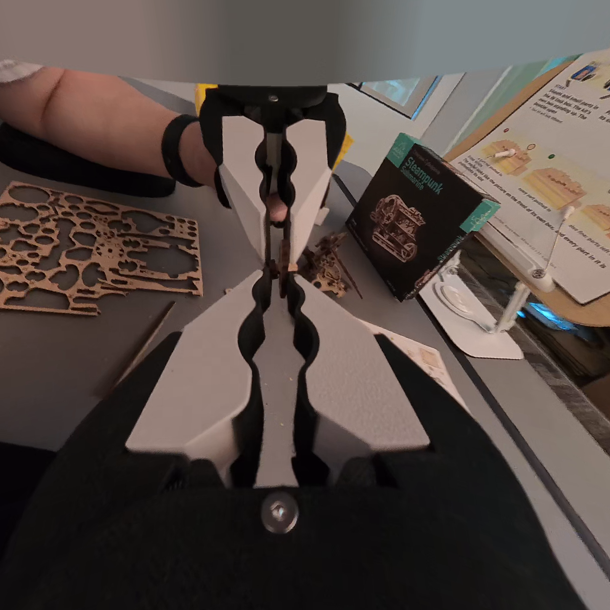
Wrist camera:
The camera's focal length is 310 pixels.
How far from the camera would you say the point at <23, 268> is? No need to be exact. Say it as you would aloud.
Twenty-three centimetres.
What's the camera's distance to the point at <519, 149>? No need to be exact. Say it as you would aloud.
Forty-four centimetres.
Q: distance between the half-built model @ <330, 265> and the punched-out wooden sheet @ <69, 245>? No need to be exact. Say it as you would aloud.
Twenty-seven centimetres.
